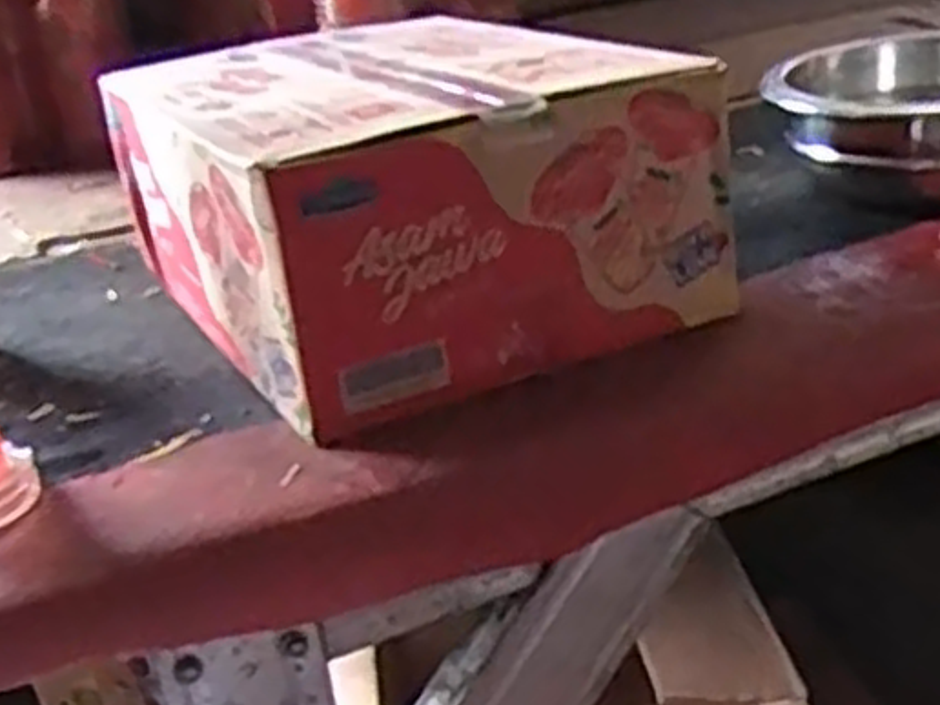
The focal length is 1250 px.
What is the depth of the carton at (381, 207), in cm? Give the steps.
Endpoints: (142, 253), (727, 138)
Physical span ~ 33.8 cm
Span in the image = sqrt((727 - 142)**2 + (253 - 138)**2) = 596 px
Distance = focal length * physical span / span in the image = 1250 * 33.8 / 596 = 70.9 cm
